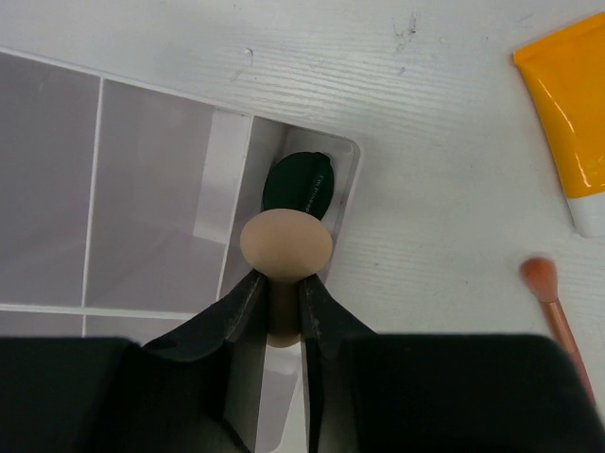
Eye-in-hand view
Q1. What left-right shift would put the TCP in line with the dark green disc? Use a full sentence.
A1. To be in line with the dark green disc, the fingertips should slide 0.5 centimeters right.

Q2. how far ahead along the gripper direction is the white cap
Use a full sentence.
A2. The approach-axis offset between the TCP and the white cap is 5.9 centimeters.

Q3. What is the lateral distance, with direction, from the gripper tips to the small brush @ column 539, row 271? Use a full sentence.
A3. The lateral shift required before the jaws line up with the small brush @ column 539, row 271 is 15.6 centimeters right.

Q4. How far is it, along the gripper's heading, from the fingertips to the small brush @ column 539, row 271? Use a full sentence.
A4. Depth-wise, along the approach, the small brush @ column 539, row 271 lies in front of the fingers by 4.5 centimeters.

